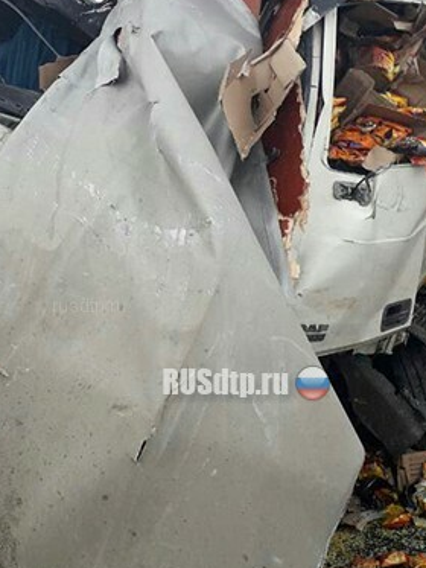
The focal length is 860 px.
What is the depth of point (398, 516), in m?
3.488
